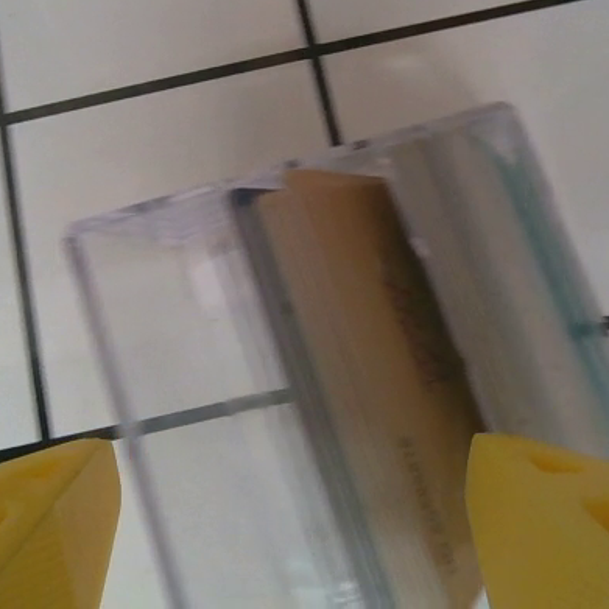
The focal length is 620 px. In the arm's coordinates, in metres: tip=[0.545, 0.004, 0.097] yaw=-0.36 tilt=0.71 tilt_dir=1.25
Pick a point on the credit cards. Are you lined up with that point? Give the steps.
Credit cards: pixel (365, 330)
Going straight down, the gripper lands at: (294, 457)
Error right in the image ≈ 0.014 m
Error up in the image ≈ 0.022 m
Image right, in the arm's axes = (cos(yaw), sin(yaw)) = (cos(-0.36), sin(-0.36)) = (0.936, -0.352)
Image up, in the arm's axes = (-sin(yaw), cos(yaw)) = (0.352, 0.936)
Move = error right * image right + error up * image up = 0.014 * (0.936, -0.352) + 0.022 * (0.352, 0.936) = (0.021, 0.016) m
Target = tip + move = (0.545, 0.004) + (0.021, 0.016) = (0.566, 0.020) m
Distance to move = sqrt(0.021^2 + 0.016^2) = 0.026 m
Lined up (within 0.02 m)? 0.026 >= 0.02, so no
